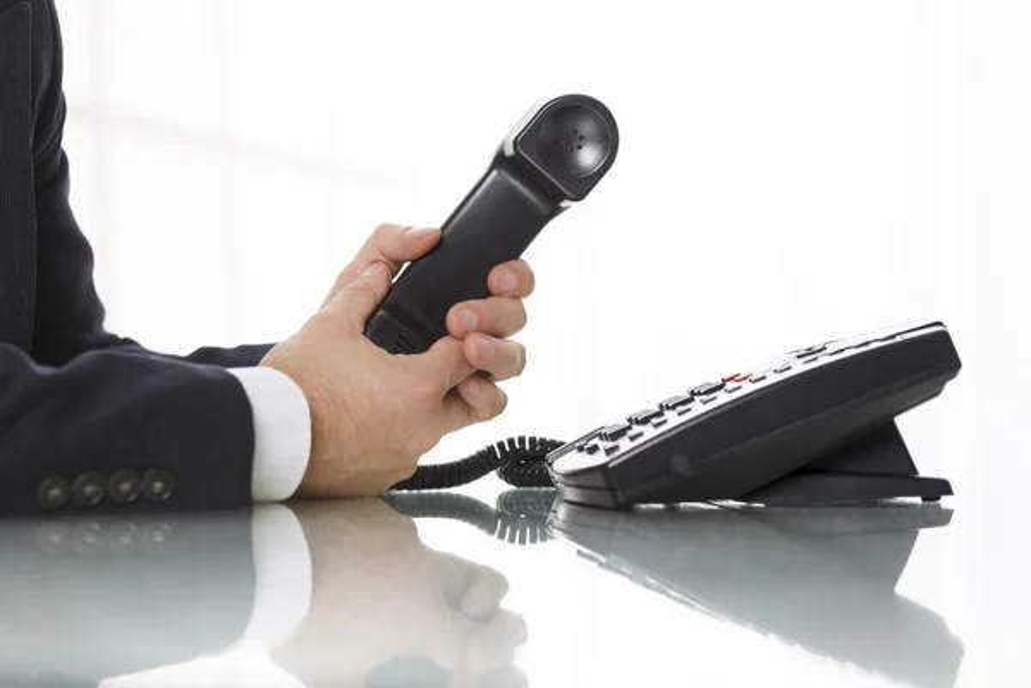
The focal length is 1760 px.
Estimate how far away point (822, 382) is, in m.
0.812
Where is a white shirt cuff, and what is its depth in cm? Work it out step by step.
Position in the image: (277, 432)
Edge pixels: (270, 368), (284, 499)
Apparent size = sqrt((284 - 270)**2 + (499 - 368)**2) = 132 px
True size ~ 6.6 cm
Distance = focal length * true size / apparent size = 1760 * 6.6 / 132 = 88.0 cm
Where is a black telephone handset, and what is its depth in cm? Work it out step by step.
Position in the image: (500, 215)
Edge pixels: (380, 346), (603, 105)
Apparent size = sqrt((603 - 380)**2 + (346 - 105)**2) = 328 px
True size ~ 17.7 cm
Distance = focal length * true size / apparent size = 1760 * 17.7 / 328 = 95.0 cm
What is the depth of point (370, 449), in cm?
92.9
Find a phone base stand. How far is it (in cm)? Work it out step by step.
Position in the image: (856, 475)
Edge pixels: (741, 497), (947, 480)
Apparent size = sqrt((947 - 741)**2 + (497 - 480)**2) = 207 px
True size ~ 10.2 cm
Distance = focal length * true size / apparent size = 1760 * 10.2 / 207 = 86.7 cm
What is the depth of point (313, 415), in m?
0.912
